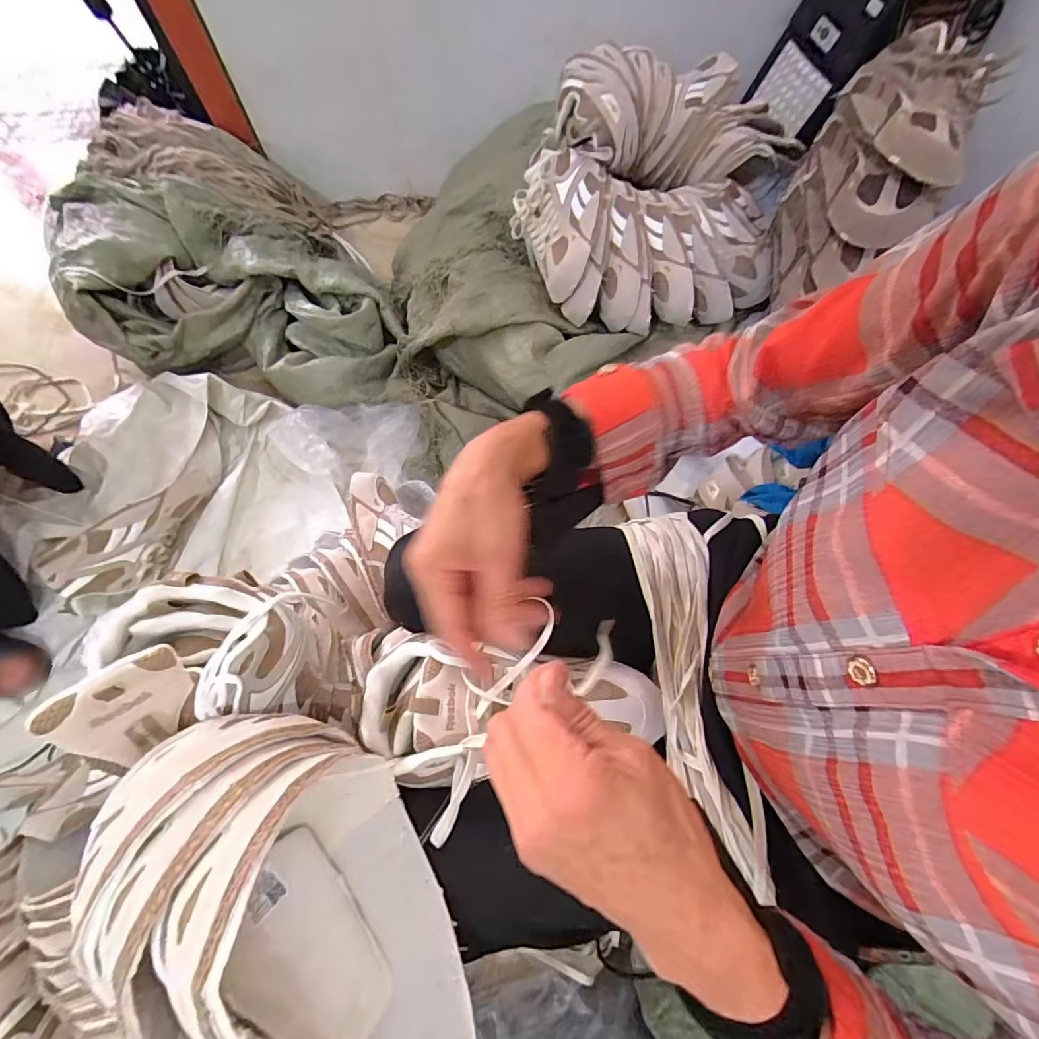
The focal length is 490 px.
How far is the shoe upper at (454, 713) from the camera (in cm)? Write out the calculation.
Endpoints: (356, 725), (666, 725)
Physical size ≈ 25.3 cm
Size in the image = 666 − 356 = 310 px
Distance = focal length × physical size ÷ size in the image = 490 × 25.3 ÷ 310 = 40.0 cm
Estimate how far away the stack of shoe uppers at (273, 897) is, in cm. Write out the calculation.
Endpoints: (70, 923), (453, 925)
Physical size ≈ 23.1 cm
Size in the image = √((453 − 70)² + (925 − 923)²) = 383 px
Distance = focal length × physical size ÷ size in the image = 490 × 23.1 ÷ 383 = 29.6 cm
